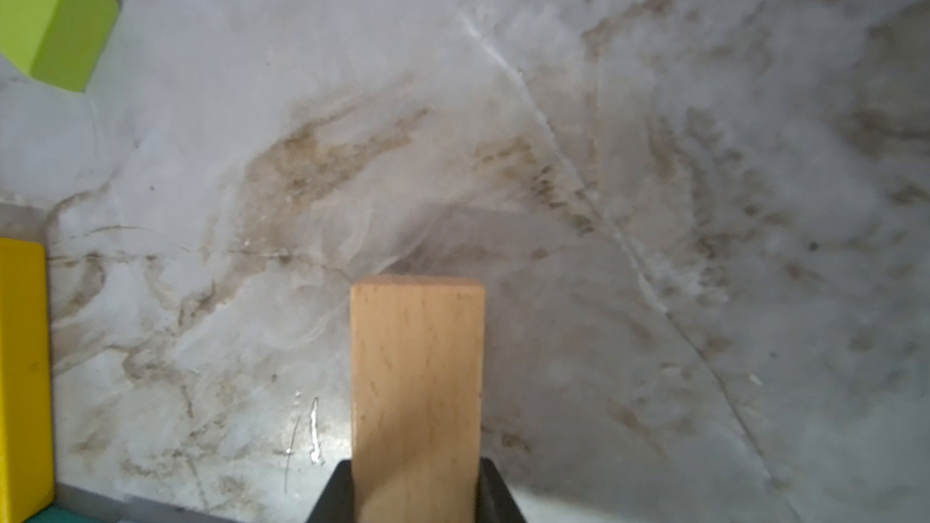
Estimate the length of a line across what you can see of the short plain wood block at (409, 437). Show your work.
Physical span ≈ 2.9 cm
Edges: (352, 437), (479, 437)
Span in pixels = 479 − 352 = 127 px
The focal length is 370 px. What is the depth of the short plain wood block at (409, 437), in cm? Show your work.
Distance from the camera = focal length × physical span / span in pixels = 370 × 2.9 / 127 = 8.4 cm
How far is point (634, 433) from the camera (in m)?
0.10
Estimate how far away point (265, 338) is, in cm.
11.4
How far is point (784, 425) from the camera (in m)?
0.09
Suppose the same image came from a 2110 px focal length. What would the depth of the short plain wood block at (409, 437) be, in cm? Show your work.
Distance from the camera = focal length × physical span / span in pixels = 2110 × 2.9 / 127 = 48.2 cm
